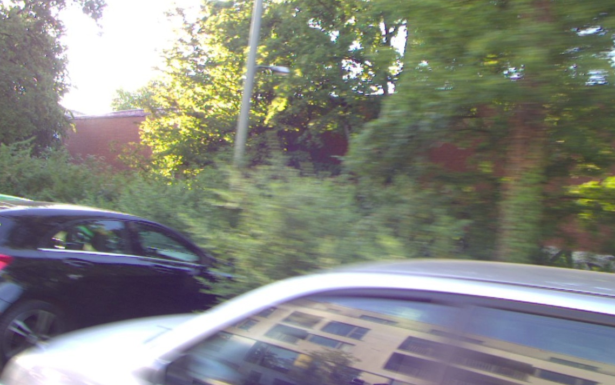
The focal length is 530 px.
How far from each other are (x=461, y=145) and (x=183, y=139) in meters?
19.2

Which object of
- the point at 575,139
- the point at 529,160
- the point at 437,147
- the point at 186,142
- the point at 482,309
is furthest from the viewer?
the point at 186,142

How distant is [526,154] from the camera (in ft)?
17.2

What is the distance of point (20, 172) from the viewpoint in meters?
13.0

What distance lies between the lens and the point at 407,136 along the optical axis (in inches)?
247

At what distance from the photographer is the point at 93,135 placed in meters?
41.3

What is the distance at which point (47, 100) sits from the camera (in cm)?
2042

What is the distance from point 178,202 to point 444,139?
250 inches

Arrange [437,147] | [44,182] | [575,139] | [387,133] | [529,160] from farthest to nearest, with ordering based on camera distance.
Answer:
[44,182] > [387,133] > [437,147] > [529,160] > [575,139]

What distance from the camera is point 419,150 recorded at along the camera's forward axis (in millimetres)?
6273

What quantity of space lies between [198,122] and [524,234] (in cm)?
1884

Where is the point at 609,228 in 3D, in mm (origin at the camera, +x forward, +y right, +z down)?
(6145, 3459, 413)

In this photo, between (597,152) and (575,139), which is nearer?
(575,139)

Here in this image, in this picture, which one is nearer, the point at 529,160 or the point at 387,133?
the point at 529,160

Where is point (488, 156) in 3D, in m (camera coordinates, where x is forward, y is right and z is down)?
(8.06, 2.69, -0.50)

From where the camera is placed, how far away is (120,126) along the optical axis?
129 feet

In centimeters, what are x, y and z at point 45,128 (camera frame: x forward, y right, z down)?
(2844, -1383, -317)

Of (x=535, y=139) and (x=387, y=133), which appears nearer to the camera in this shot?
(x=535, y=139)

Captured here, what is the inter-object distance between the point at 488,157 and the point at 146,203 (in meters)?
5.97

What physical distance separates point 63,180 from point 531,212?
10.4 meters

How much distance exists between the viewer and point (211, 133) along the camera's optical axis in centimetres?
2154

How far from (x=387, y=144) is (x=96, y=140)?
3847 cm

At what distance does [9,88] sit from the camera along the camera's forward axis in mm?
18689
